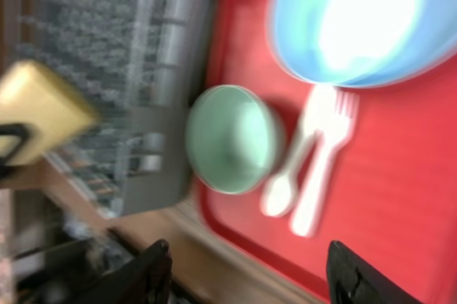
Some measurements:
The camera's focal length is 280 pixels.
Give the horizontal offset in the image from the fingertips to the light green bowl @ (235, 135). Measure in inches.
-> 0.7 in to the left.
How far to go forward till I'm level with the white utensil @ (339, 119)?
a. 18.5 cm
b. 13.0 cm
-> a
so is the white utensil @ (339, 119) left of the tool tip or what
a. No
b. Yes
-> a
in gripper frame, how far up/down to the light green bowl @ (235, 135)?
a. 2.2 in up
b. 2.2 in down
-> b
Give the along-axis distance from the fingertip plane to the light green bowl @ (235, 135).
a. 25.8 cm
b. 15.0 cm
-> a
